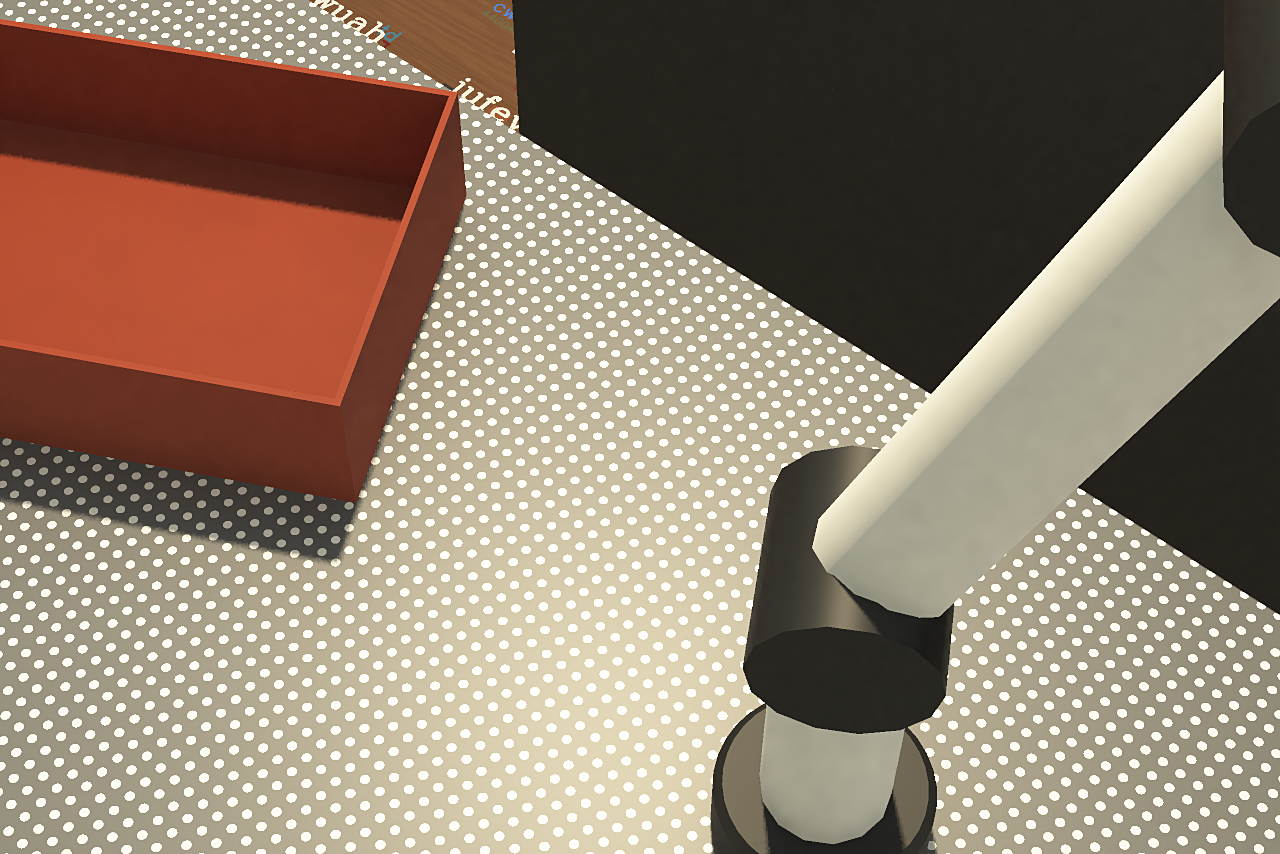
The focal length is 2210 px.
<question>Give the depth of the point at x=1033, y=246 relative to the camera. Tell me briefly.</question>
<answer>Estimated at 154.7 centimetres.</answer>
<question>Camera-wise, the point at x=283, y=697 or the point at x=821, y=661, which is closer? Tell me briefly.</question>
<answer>The point at x=821, y=661, it seems.</answer>
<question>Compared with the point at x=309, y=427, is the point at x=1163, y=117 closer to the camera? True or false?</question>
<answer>false</answer>
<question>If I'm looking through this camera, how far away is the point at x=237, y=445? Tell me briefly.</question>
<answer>103.7 centimetres from the camera.</answer>
